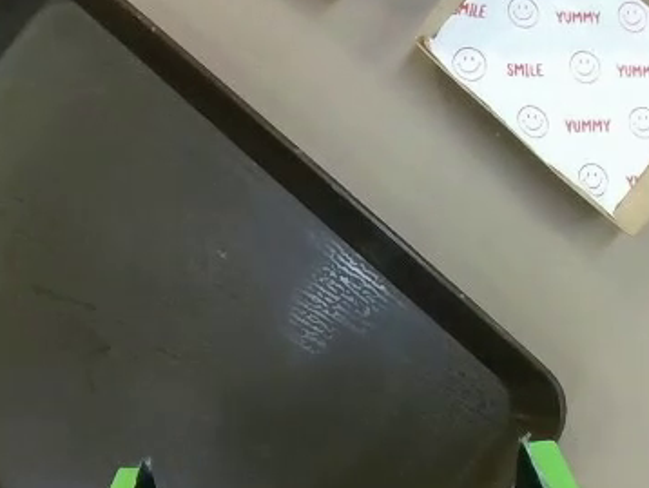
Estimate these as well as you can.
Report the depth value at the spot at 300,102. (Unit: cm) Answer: Approx. 33.3 centimeters.
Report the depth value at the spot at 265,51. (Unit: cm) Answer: Approx. 33.5 centimeters.
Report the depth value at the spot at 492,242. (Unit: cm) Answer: Approx. 32.5 centimeters.
